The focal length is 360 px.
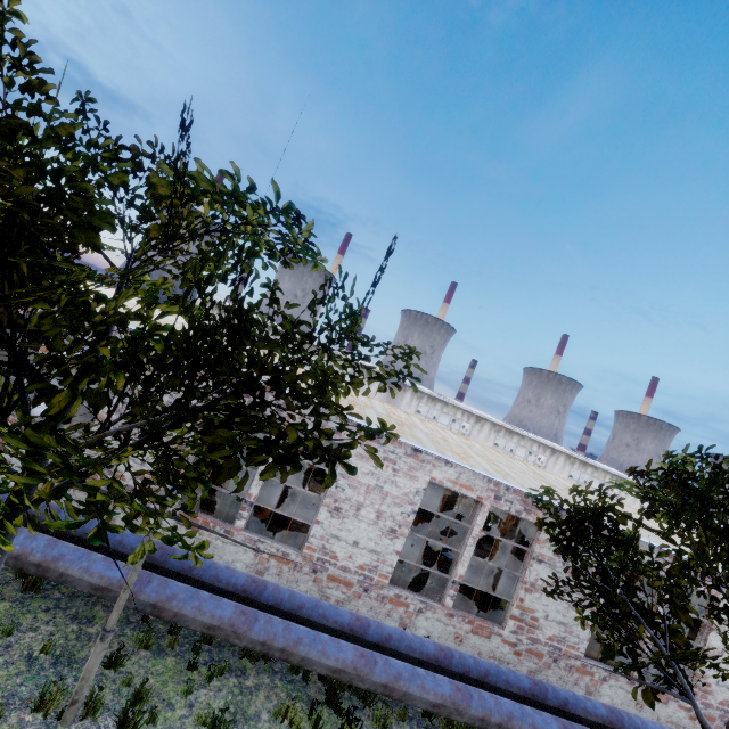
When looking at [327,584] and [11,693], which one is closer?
[11,693]

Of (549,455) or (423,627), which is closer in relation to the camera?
(423,627)

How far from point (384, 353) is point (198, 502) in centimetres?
1099

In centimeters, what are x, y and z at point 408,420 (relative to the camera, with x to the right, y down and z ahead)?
(168, 216, 1398)

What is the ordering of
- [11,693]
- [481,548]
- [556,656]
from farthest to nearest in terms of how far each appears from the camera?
1. [481,548]
2. [556,656]
3. [11,693]

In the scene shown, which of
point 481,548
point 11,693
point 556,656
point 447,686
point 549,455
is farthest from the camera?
point 549,455

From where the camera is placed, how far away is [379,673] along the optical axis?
266 inches

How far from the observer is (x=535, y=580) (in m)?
10.6

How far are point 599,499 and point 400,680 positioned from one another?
5.12 m

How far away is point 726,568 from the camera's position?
16.6 feet

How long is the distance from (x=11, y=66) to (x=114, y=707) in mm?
8463

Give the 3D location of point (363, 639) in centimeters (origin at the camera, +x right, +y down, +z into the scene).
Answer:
(-1, 582, 771)

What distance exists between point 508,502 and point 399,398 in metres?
24.4

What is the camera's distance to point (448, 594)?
33.8 feet

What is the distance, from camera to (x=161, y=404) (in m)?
5.36

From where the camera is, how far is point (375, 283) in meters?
4.19

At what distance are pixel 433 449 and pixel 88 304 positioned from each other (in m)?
9.07

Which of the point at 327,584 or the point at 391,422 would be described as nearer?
the point at 327,584

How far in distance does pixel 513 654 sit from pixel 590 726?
240 centimetres

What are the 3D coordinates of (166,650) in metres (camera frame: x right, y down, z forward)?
(-3.67, 5.33, 6.78)

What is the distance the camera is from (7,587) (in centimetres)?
670

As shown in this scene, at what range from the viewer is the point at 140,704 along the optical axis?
5.62 meters

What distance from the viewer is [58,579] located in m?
6.18
